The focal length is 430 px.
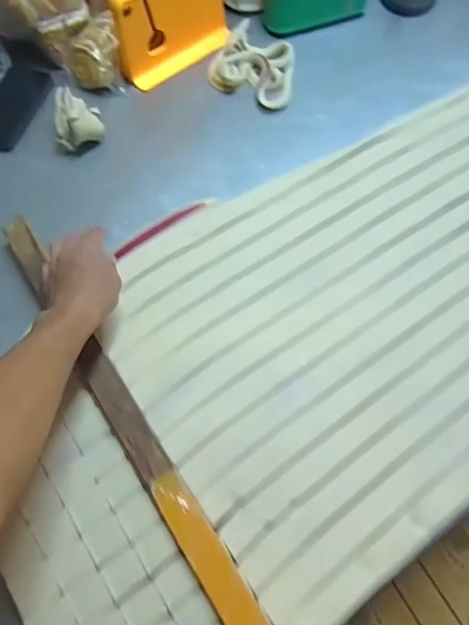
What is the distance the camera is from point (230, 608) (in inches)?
17.58

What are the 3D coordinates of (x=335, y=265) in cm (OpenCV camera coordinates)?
(14.3, -6.6, 60.4)

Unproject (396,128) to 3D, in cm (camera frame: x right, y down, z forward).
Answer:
(27.4, -31.1, 72.3)

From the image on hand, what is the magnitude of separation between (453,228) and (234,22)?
55.2 centimetres

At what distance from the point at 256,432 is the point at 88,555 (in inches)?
9.08

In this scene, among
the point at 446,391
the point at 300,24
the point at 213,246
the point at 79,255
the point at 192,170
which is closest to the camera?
the point at 79,255

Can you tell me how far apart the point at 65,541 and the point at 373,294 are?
1.599 ft

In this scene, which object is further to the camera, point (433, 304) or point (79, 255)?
point (433, 304)

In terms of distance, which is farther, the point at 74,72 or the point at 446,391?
the point at 74,72

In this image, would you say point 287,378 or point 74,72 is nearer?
point 287,378

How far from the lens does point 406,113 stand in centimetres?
73.6

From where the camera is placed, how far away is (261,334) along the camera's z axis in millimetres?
573

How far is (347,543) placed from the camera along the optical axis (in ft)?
1.584

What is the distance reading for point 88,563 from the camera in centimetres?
46.9

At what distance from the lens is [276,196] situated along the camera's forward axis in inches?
25.91

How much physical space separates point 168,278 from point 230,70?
1.334 feet

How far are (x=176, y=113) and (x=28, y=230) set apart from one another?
0.321 meters

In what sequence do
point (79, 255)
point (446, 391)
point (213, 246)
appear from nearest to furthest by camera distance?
1. point (79, 255)
2. point (446, 391)
3. point (213, 246)

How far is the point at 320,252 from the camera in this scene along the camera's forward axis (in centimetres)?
60.9

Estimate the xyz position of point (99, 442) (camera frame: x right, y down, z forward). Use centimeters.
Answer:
(-16.2, 15.6, 51.2)

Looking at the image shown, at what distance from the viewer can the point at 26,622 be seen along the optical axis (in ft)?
1.452

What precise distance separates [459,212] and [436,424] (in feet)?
1.074

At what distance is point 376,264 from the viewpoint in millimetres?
608
